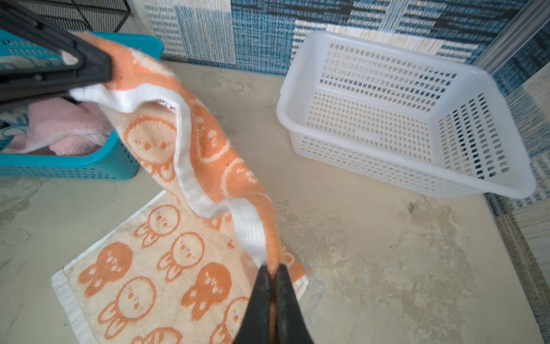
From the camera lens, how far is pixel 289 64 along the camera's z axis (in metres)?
0.499

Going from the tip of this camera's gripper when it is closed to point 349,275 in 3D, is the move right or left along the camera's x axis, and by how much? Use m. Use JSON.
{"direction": "right", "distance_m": 0.113}

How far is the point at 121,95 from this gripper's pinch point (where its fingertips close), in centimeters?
14.0

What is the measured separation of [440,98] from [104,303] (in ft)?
2.161

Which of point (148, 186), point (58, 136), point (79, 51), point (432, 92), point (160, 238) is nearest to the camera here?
point (79, 51)

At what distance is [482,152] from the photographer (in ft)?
1.019

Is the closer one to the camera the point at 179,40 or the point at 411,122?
the point at 411,122

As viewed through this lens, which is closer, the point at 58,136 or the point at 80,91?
the point at 80,91

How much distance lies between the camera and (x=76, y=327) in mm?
234

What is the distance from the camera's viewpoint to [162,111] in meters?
0.134

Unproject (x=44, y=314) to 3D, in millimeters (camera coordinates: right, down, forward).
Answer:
(-281, 168, 239)

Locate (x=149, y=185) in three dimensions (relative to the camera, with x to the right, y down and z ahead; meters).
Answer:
(-0.207, 0.025, 0.328)

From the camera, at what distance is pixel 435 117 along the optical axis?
1.371 feet

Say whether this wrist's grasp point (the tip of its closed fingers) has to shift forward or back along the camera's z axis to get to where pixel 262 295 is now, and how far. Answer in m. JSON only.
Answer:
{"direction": "back", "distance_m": 0.021}

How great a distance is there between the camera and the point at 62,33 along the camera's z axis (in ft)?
0.351

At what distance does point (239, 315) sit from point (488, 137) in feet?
1.489

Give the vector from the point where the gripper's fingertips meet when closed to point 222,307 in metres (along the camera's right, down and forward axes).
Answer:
(-0.064, 0.118, 0.158)

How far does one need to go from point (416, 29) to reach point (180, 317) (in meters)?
0.635

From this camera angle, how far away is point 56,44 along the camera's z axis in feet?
0.351

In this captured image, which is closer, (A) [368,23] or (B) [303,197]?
(B) [303,197]

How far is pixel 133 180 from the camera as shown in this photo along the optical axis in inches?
12.97

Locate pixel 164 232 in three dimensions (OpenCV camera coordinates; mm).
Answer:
(-163, 89, 292)

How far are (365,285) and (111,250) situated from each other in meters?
0.364

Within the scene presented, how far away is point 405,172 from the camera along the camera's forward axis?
11.50 inches

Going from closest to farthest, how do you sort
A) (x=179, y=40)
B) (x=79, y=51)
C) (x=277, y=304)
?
(x=277, y=304), (x=79, y=51), (x=179, y=40)

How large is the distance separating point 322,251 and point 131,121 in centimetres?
27.8

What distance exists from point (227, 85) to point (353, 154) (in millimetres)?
327
